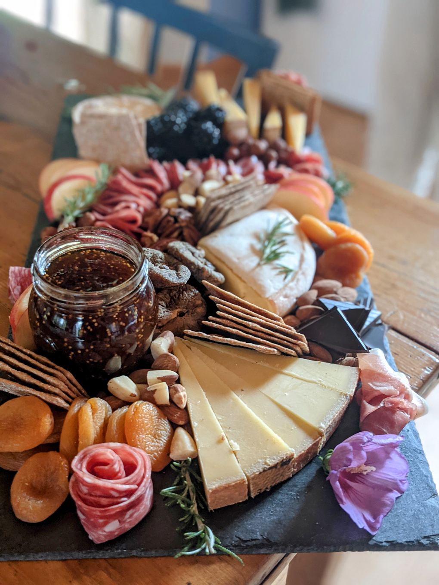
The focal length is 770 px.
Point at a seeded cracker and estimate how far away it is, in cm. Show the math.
Location: (231, 342)
Endpoints: (183, 331), (280, 354)
Size in the image = √((280 - 183)² + (354 - 331)²) = 100 px
Real size ≈ 5.9 cm
Distance = focal length × real size / size in the image = 770 × 5.9 / 100 = 45.4 cm
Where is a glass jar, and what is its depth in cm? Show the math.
Location: (93, 313)
Endpoints: (82, 228), (99, 388)
Size in the image = √((99 - 82)² + (388 - 228)²) = 161 px
Real size ≈ 8.9 cm
Distance = focal length × real size / size in the image = 770 × 8.9 / 161 = 42.6 cm
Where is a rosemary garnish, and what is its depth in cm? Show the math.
Location: (192, 517)
Endpoints: (175, 462), (207, 553)
Size in the image = √((207 - 175)² + (553 - 462)²) = 96 px
Real size ≈ 5.1 cm
Distance = focal length × real size / size in the image = 770 × 5.1 / 96 = 40.9 cm
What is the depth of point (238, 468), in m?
0.404
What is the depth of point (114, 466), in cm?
38.4
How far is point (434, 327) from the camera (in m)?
0.557
